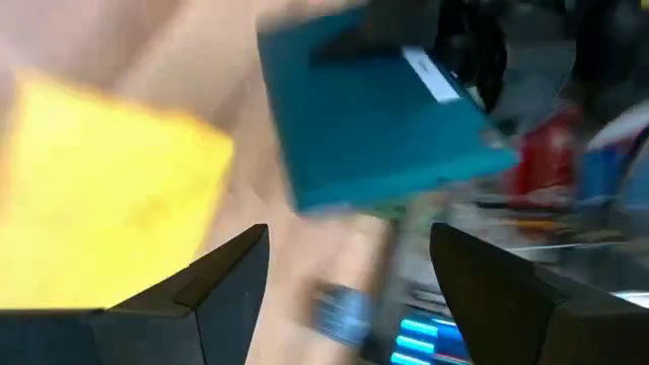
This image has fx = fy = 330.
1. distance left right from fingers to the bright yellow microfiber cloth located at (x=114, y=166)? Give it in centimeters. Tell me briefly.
15.3 centimeters to the left.
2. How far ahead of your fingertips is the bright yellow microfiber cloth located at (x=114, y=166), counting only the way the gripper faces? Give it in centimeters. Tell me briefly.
It's 11.6 centimeters.
